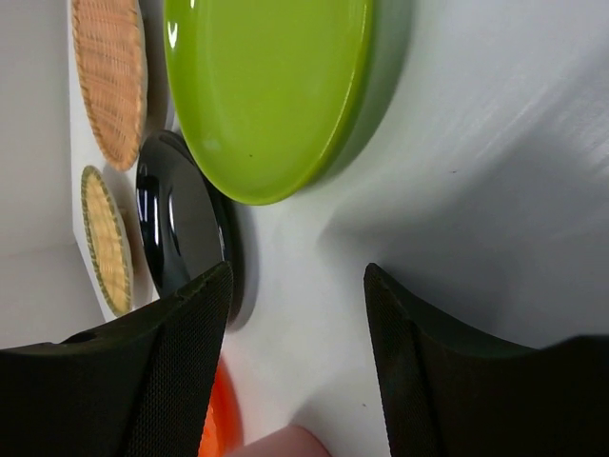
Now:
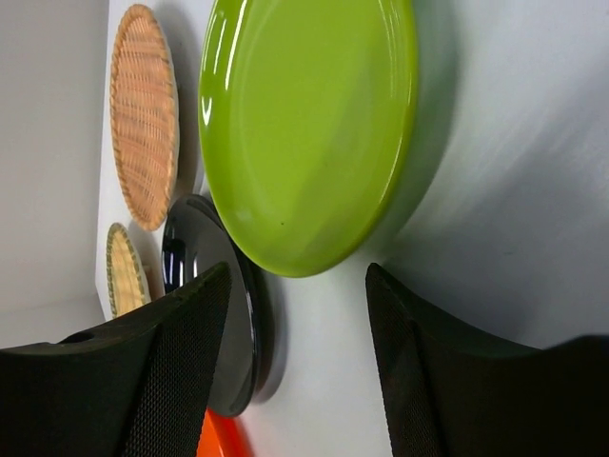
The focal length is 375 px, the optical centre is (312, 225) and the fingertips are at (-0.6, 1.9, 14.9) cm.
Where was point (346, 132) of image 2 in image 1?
[309, 59]
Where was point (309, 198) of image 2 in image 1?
[274, 129]
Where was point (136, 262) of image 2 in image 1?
[111, 204]
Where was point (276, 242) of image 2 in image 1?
[244, 173]
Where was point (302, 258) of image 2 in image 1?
[268, 187]
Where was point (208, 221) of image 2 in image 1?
[180, 157]
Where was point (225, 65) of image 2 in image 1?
out of view
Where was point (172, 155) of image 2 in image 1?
[141, 90]
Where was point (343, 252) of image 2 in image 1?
[305, 180]
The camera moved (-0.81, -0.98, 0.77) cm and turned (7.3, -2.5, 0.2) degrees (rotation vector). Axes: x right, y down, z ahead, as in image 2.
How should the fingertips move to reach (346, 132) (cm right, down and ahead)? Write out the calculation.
Same point in image 1: (309, 59)
Lens distortion: small
Corrected for the turn = (309, 59) rotated by (-7.3, 2.5, -0.2) degrees = (325, 113)
Disparity in x = 325 - 346 = -21 px
Pixels from centre = 325 - 312 = 13 px
Depth = (focal length * move right - pixels from centre * move ahead) / disparity = (375 * (-0.81) - 13 * 0.77) / (-21) = (-303.75 - 10.01) / (-21) = -313.76 / (-21) = 14.9 cm
Right of the camera = (x - centre x) * depth / focal length = (346 - 312) * 14.9 / 375 = 1.4 cm
Down from the camera = (y - centre y) * depth / focal length = (132 - 225) * 14.9 / 375 = -3.7 cm
From the fingertips = (right, down, depth) - fingertips = (1.4, -3.7, 14.9) - (-0.6, 1.9, 14.9) = (2.0, -5.6, 0.0) cm
Between the fingers? no
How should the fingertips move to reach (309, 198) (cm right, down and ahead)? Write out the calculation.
Same point in image 1: (274, 129)
Lens distortion: small
Corrected for the turn = (274, 129) rotated by (-7.3, 2.5, -0.2) degrees = (291, 179)
Disparity in y = 179 - 198 = -19 px
Pixels from centre = 179 - 225 = -46 px
Depth = (focal length * move down - pixels from centre * move ahead) / disparity = (375 * (-0.98) - (-46) * 0.77) / (-19) = (-367.5 - (-35.42)) / (-19) = -332.08 / (-19) = 17.5 cm
Right of the camera = (x - centre x) * depth / focal length = (309 - 312) * 17.5 / 375 = -0.1 cm
Down from the camera = (y - centre y) * depth / focal length = (198 - 225) * 17.5 / 375 = -1.3 cm
From the fingertips = (right, down, depth) - fingertips = (-0.1, -1.3, 17.5) - (-0.6, 1.9, 14.9) = (0.5, -3.2, 2.6) cm
Between the fingers? no
